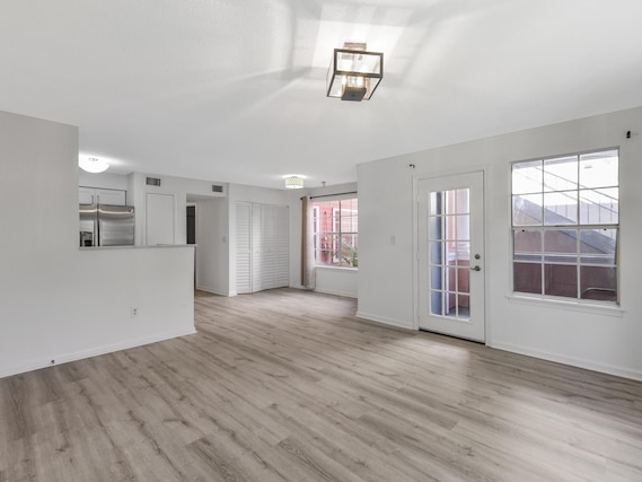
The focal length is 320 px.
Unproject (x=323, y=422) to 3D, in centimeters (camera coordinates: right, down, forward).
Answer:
(1, 128, 222)

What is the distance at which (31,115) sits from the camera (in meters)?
2.97

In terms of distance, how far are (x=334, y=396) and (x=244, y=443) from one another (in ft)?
2.74

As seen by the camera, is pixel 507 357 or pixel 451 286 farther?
pixel 451 286

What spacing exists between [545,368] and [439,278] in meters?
1.47

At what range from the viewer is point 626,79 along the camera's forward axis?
7.92 ft

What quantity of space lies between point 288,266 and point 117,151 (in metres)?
4.65

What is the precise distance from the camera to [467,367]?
3179 millimetres

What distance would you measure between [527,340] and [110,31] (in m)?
4.51

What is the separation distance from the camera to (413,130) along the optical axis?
348cm

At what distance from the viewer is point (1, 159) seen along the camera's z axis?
2.86 meters

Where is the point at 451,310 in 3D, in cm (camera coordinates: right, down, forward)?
(170, 91, 414)

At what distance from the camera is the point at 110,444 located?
196 cm

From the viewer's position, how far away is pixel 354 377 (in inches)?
115

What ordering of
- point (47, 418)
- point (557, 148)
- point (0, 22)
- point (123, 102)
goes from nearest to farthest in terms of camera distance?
point (0, 22), point (47, 418), point (123, 102), point (557, 148)

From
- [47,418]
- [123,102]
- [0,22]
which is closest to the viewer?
[0,22]

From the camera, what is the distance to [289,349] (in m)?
3.64

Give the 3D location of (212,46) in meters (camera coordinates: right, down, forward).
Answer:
(-0.68, -1.21, 1.95)

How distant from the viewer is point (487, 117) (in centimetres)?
314

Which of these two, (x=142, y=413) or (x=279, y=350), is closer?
(x=142, y=413)

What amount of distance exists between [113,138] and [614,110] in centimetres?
524

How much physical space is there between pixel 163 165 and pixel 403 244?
4023 mm

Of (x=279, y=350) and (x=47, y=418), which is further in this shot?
(x=279, y=350)
